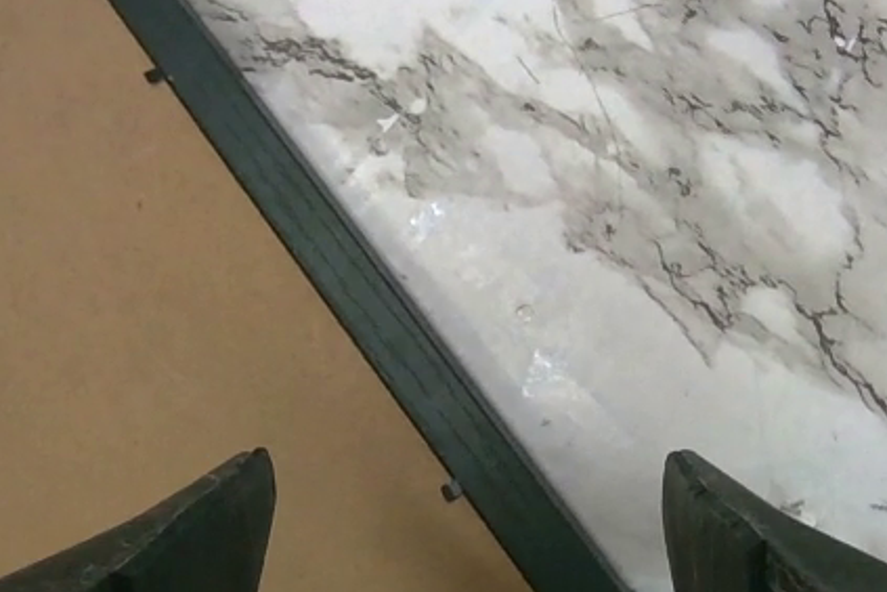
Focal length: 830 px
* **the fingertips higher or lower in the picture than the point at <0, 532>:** higher
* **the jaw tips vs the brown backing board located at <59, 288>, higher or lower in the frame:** lower
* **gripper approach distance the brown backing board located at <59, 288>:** 0.083 m
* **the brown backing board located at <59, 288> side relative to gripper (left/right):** left
